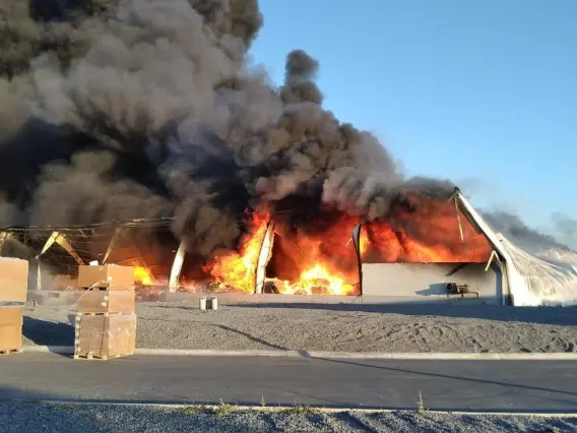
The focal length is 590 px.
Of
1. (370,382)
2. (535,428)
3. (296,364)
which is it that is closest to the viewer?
(535,428)

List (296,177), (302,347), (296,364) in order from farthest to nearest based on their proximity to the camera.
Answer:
(296,177) → (302,347) → (296,364)

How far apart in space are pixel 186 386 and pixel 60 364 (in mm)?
4020

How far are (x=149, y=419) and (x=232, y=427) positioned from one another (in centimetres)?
97

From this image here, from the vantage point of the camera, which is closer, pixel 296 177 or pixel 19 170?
pixel 296 177

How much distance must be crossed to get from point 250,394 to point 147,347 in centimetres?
674

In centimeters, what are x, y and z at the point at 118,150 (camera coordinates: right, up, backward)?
(-1092, 421, -3777)

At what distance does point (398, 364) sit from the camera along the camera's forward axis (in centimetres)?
1141

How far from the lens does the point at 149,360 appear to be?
39.7 feet

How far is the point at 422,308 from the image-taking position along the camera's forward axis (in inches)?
891

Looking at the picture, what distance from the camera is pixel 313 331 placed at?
1481 centimetres

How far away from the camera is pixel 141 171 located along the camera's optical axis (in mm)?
39654

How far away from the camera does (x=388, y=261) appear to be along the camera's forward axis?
31.5 meters

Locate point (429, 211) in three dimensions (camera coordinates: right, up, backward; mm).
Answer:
(7438, 242, -31166)

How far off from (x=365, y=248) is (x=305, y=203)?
452cm

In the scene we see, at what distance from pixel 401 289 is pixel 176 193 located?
14384mm

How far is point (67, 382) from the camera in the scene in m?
9.17

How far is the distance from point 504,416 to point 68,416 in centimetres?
471

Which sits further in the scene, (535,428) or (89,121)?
(89,121)

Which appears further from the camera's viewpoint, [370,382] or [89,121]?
[89,121]

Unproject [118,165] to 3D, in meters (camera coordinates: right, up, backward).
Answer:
(-11.17, 3.37, -38.62)

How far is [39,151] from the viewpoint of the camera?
39661mm

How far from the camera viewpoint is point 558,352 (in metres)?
12.4
